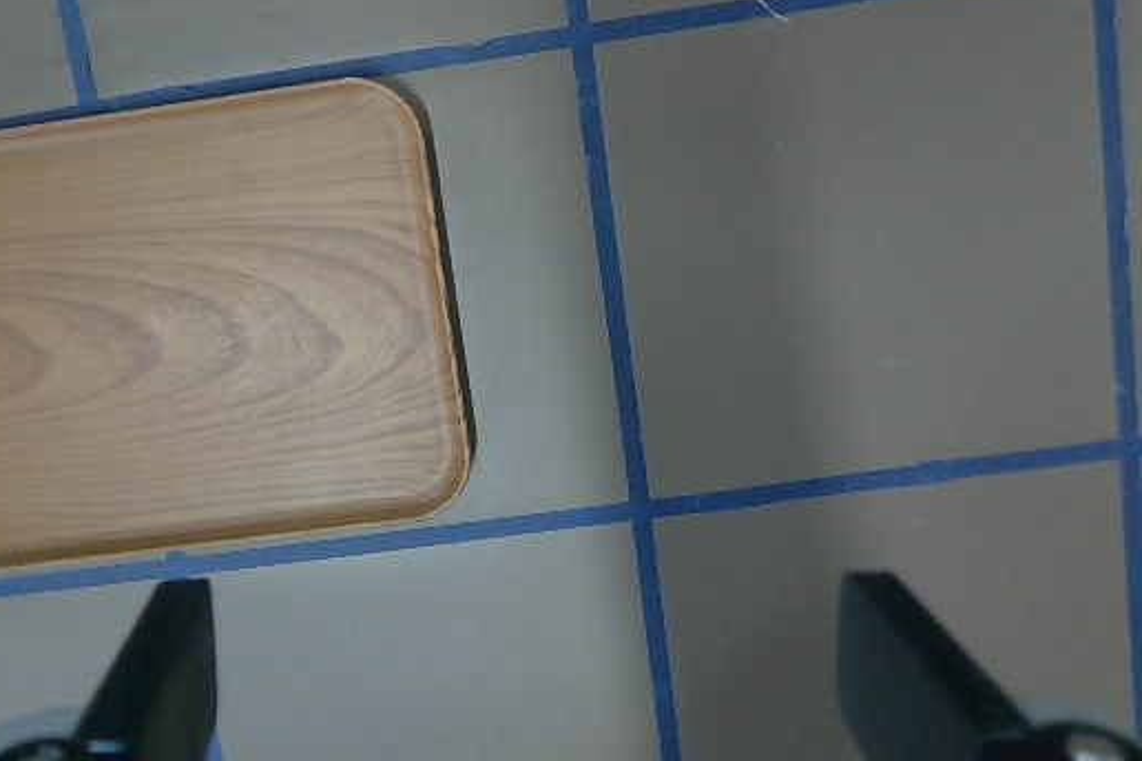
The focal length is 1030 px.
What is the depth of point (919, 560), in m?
0.521
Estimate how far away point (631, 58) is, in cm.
49.3
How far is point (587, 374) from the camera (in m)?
0.516
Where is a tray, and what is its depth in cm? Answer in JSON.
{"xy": [156, 328], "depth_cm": 52.1}
